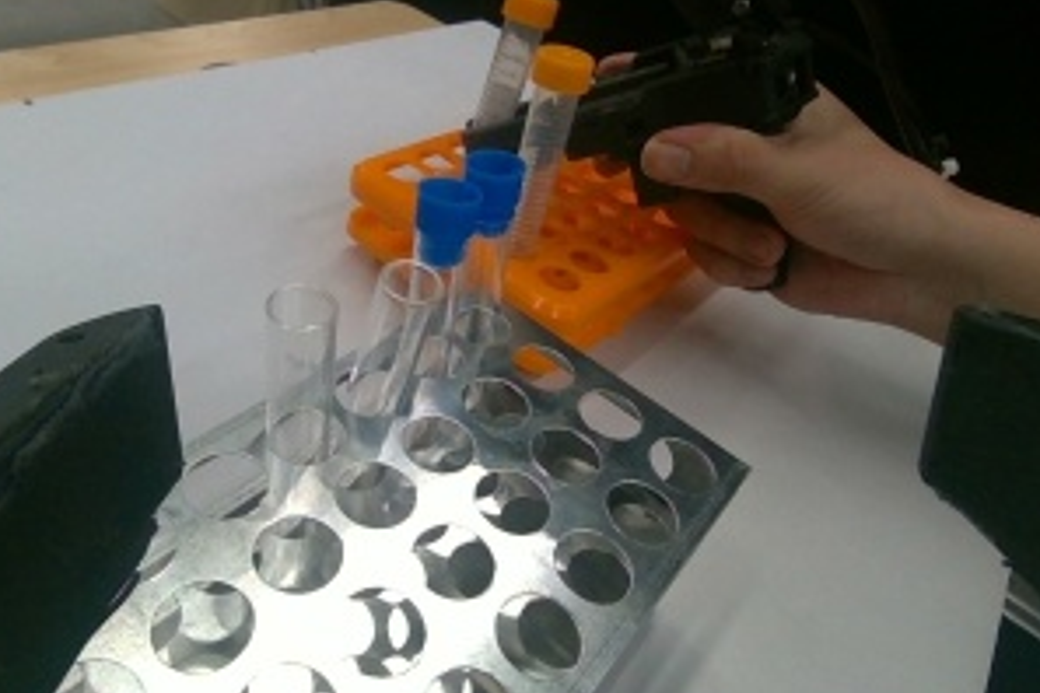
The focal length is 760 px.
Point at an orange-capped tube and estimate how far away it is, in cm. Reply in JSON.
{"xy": [565, 64], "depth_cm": 26.0}
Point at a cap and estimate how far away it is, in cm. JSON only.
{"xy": [449, 197], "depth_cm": 19.2}
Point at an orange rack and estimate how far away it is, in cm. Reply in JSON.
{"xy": [611, 260], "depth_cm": 32.4}
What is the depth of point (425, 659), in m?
0.15
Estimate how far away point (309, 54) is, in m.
0.53
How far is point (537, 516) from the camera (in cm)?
17.9
